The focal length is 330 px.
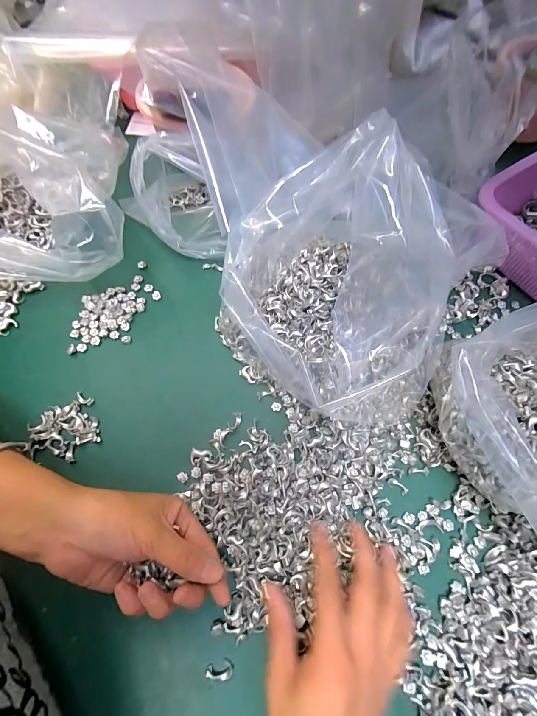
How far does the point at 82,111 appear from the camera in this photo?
465 millimetres

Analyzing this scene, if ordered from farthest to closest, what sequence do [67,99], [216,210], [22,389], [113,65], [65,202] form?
[67,99] > [113,65] > [216,210] > [22,389] > [65,202]

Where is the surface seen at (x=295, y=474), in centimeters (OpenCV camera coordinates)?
(2.4, 10.6, 30.2)

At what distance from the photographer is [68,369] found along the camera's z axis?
34.6cm

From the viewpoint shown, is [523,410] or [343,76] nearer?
[523,410]

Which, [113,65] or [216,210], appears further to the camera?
[113,65]

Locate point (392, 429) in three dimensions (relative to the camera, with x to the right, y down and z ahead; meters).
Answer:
(0.120, 0.069, 0.321)

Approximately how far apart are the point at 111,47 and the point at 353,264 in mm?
425

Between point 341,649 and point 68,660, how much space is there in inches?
8.05

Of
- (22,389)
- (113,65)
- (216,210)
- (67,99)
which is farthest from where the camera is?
(67,99)

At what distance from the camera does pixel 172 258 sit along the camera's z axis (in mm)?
416

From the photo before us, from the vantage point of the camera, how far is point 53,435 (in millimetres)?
311

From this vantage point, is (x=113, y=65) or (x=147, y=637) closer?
(x=147, y=637)

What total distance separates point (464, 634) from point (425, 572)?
0.045 m

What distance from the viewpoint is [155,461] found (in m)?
0.307

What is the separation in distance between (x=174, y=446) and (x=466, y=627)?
27.9 centimetres

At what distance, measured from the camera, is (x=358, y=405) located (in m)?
0.330

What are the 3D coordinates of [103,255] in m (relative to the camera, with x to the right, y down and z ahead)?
(-0.154, -0.095, 0.309)

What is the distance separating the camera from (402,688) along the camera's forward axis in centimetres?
24.1

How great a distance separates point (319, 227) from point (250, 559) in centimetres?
30.0

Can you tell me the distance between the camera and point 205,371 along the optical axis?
34.9 cm

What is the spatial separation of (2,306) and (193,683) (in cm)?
39.9

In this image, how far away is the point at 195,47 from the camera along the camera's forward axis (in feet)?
1.313
